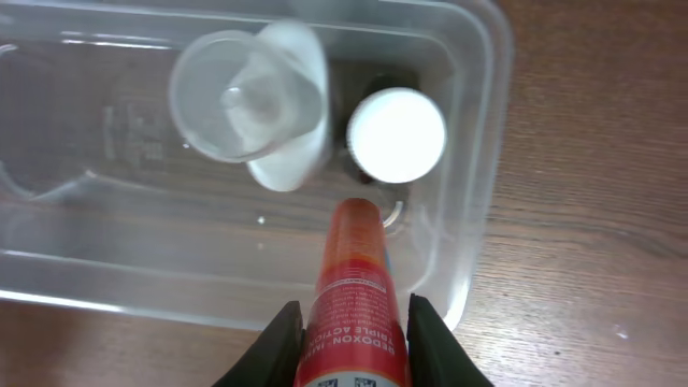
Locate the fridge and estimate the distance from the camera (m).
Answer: I don't see any fridge in this image.
What's the distance from my viewpoint to the white cap at (397,133)? Roughly is fine. Tell me briefly.
Answer: It's 0.11 meters away.
depth from camera for the spot at (238,196)
Roughly is fine. Tell me briefly.
Answer: I'd estimate 0.24 meters.
